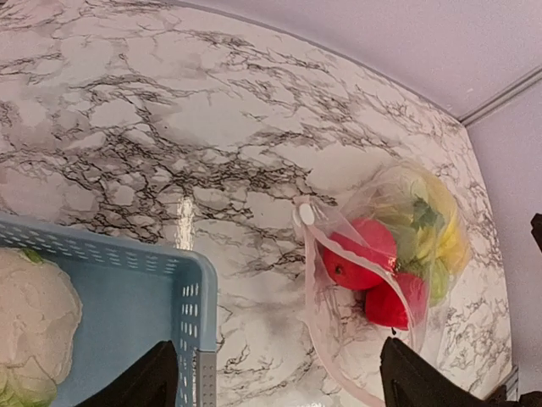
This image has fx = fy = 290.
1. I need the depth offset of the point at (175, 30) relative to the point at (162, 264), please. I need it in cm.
14.6 cm
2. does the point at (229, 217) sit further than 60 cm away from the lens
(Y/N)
N
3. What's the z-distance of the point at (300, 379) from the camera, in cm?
26.5 cm
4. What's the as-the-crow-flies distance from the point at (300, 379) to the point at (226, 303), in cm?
11.4 cm
